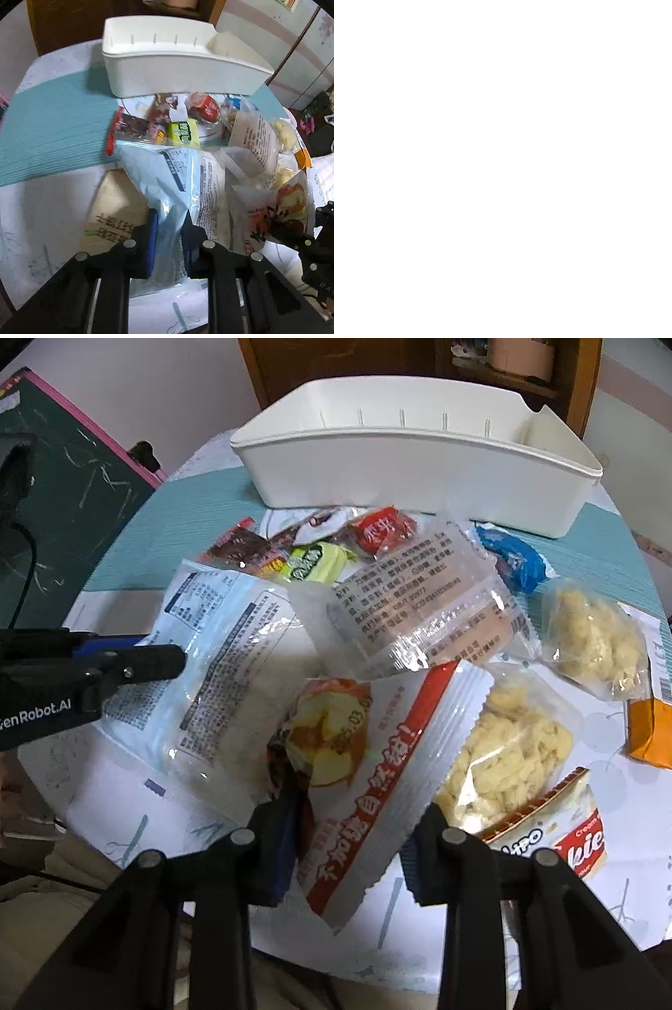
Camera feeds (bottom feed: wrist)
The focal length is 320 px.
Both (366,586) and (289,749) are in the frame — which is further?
(366,586)

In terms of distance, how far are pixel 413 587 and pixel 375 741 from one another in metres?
0.087

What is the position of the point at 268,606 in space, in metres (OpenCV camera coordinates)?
(-0.038, -0.039, 0.174)

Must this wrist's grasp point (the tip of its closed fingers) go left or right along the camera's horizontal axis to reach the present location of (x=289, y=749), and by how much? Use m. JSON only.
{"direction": "left", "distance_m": 0.021}

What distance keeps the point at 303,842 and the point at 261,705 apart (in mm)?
85

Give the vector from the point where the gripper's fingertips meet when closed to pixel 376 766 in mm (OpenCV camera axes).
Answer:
(4, -22, -52)

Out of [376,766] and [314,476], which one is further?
[314,476]

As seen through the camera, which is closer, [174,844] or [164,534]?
[174,844]

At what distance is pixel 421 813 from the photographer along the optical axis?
0.211ft

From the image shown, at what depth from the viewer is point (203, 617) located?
172mm

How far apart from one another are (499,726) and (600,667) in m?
0.089

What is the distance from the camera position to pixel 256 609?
17.3 cm

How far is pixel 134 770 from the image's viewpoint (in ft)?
0.610

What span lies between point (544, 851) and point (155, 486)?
33.37 inches

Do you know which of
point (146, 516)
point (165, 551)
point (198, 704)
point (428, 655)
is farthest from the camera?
point (146, 516)

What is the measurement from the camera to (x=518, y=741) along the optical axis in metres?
0.126

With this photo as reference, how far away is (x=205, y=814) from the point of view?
0.165m

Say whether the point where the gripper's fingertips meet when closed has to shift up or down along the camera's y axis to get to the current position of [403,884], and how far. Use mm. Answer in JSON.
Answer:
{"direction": "down", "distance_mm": 63}

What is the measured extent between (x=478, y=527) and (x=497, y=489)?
3.8cm

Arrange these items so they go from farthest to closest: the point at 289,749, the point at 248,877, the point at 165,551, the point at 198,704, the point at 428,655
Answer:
the point at 165,551 > the point at 198,704 > the point at 428,655 > the point at 289,749 > the point at 248,877

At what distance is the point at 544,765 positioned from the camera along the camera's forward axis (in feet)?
0.398

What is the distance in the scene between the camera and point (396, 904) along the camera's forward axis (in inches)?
5.06

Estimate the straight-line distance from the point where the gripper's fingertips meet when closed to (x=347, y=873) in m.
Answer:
0.057

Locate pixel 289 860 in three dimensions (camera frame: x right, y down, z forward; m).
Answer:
(-0.013, 0.051, 0.075)

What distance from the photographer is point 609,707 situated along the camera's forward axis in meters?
0.149

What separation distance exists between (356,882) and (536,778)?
0.102 metres

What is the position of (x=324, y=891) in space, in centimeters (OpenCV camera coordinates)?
(-0.4, 6.0, 7.2)
